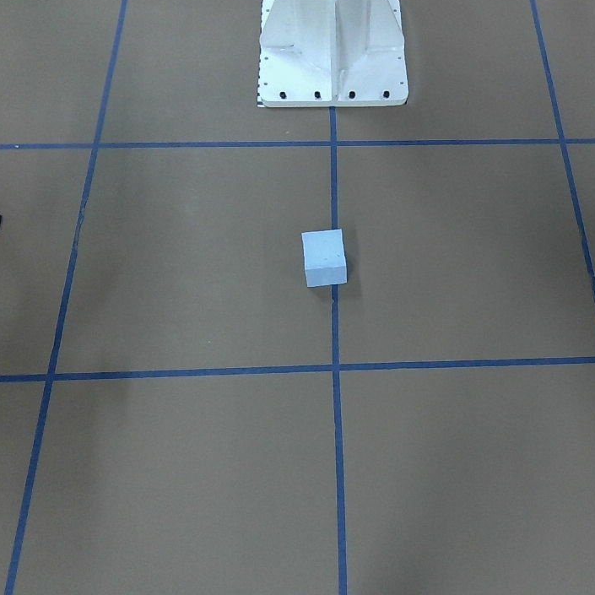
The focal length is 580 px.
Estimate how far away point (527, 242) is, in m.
0.933
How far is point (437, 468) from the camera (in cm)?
78.1
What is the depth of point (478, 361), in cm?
84.6
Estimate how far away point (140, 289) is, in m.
0.871
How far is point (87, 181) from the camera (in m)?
0.936
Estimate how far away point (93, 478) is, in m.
0.754
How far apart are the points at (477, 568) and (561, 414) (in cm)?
23.6
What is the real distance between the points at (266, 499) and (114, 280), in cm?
40.0
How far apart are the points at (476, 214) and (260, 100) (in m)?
0.427
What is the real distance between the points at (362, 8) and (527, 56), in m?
0.341
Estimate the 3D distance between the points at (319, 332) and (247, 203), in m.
0.251
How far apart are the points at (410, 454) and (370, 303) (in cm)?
22.9
